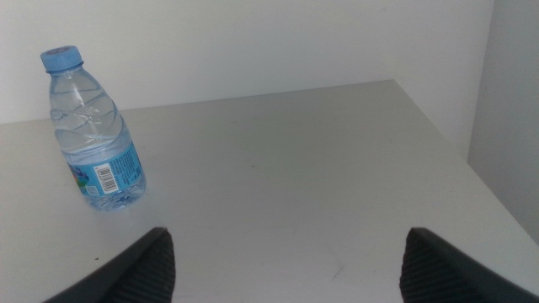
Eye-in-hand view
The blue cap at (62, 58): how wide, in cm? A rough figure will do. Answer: 3 centimetres.
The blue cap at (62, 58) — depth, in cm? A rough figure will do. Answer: 33 centimetres.
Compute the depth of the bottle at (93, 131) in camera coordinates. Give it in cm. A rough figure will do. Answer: 36 centimetres.
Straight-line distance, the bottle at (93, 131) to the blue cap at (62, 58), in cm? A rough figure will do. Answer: 7 centimetres.
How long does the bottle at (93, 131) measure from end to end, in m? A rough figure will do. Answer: 0.17 metres.
